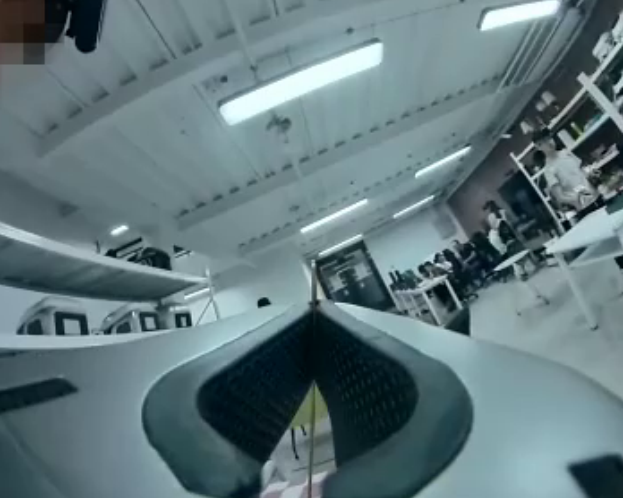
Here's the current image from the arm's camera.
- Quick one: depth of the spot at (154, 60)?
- Approximately 1.29 metres.
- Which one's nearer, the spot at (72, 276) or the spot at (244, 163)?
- The spot at (72, 276).
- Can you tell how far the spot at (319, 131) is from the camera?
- Approximately 2.74 metres.
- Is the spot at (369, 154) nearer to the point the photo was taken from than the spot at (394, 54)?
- Nope.
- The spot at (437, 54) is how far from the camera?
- Approximately 2.19 metres.
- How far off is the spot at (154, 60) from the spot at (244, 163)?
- Approximately 1.55 metres.
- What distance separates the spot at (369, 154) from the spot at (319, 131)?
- Approximately 1.09 metres.
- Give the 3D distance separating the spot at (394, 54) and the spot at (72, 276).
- Approximately 3.03 metres.
